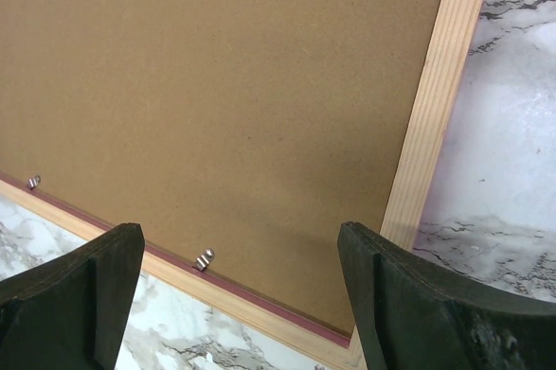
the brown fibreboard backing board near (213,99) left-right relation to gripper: Left
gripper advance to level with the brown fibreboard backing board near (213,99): 10.1 cm
